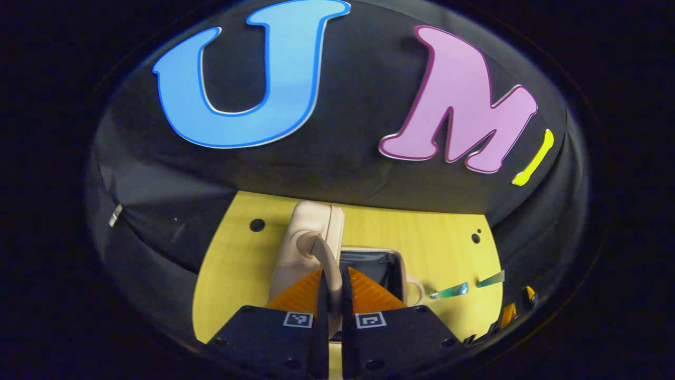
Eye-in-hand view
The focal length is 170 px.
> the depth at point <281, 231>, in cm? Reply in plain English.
Depth: 51.5 centimetres.
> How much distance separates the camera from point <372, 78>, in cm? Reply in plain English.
About 17.3 centimetres.
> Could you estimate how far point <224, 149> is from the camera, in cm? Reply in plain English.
28.1 centimetres from the camera.
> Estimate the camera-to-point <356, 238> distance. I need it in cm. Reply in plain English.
It's 52.5 centimetres away.
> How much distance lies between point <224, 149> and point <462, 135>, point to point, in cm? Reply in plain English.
It comes to 46.8 centimetres.
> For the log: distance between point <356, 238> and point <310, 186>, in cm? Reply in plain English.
Around 23.7 centimetres, point to point.
